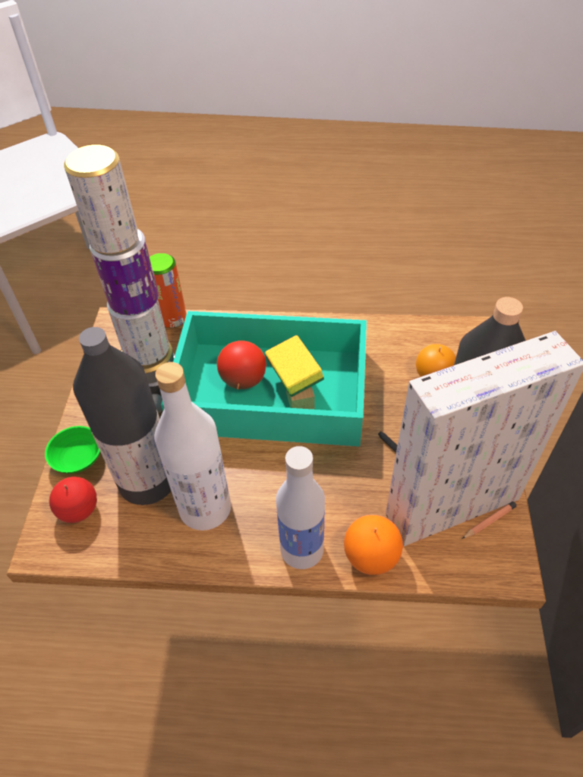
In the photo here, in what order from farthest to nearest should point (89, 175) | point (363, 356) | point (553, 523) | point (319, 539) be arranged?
point (553, 523) > point (363, 356) > point (319, 539) > point (89, 175)

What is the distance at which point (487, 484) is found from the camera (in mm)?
851

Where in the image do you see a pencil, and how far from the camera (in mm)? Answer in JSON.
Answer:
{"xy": [490, 519], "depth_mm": 912}

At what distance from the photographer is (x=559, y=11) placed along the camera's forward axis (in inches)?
99.69

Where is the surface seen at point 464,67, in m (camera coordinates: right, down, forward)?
(0.728, -1.354, 2.745)

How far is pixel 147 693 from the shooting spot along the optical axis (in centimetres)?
147.1

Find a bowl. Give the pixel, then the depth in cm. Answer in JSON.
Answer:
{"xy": [72, 450], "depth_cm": 101.0}

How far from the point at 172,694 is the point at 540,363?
1174mm

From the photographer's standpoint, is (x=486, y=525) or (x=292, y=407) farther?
(x=292, y=407)

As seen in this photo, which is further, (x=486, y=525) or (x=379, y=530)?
(x=486, y=525)

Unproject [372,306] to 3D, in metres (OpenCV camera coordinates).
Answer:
(0.277, -0.279, 2.230)

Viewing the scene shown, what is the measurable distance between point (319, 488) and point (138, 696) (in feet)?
3.172

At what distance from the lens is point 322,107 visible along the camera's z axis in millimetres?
2968

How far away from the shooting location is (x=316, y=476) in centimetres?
97.3

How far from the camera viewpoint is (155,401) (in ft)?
3.389

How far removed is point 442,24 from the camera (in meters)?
2.628

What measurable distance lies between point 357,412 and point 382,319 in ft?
0.923

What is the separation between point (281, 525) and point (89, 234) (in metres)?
0.446

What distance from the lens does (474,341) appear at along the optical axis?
788 millimetres
